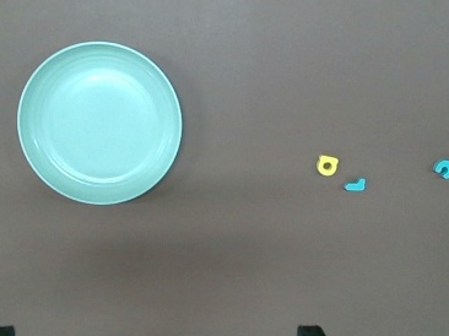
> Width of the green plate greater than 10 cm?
yes
